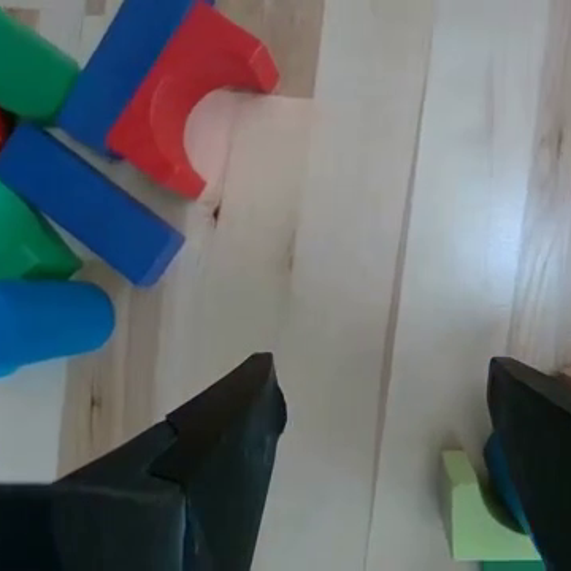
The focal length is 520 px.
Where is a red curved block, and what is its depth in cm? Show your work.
Pixel: (213, 57)
Opposite edges: (146, 172), (245, 31)
Size in the image = √((245 - 146)² + (172 - 31)²) = 172 px
Physical size ≈ 5.9 cm
Distance from the camera = focal length · physical size / size in the image = 520 · 5.9 / 172 = 17.8 cm
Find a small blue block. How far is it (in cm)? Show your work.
Pixel: (51, 176)
Opposite edges: (7, 143), (166, 266)
Size in the image = √((166 - 7)² + (266 - 143)²) = 201 px
Physical size ≈ 7.7 cm
Distance from the camera = focal length · physical size / size in the image = 520 · 7.7 / 201 = 19.9 cm
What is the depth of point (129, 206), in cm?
19.5
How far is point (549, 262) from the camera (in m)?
0.20
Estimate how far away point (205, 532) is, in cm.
6.5
